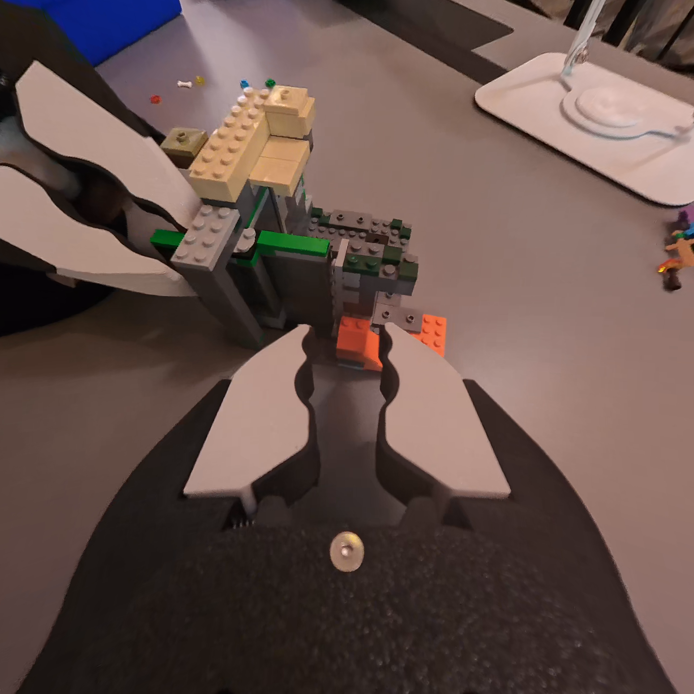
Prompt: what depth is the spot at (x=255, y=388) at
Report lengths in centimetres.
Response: About 9.0 cm from the camera.

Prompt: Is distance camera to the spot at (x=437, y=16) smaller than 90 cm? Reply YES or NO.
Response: YES.

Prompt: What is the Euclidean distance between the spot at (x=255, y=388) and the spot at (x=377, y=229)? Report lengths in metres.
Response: About 0.155 m, straight-line.

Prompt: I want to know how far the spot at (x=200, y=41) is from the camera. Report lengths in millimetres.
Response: 367 mm, roughly.

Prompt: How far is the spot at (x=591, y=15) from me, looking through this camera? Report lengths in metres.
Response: The depth is 0.280 m.

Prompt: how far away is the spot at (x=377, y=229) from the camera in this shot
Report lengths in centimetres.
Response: 20.3 cm.

